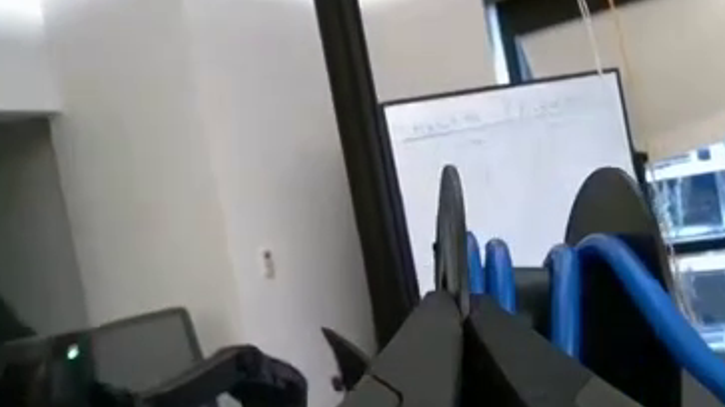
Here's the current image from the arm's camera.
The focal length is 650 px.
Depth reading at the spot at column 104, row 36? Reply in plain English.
Roughly 3.18 metres.

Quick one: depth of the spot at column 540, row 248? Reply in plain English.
Its depth is about 3.03 metres.

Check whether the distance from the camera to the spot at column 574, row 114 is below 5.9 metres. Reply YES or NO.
YES

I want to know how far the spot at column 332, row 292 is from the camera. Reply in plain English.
It's 3.25 metres away.

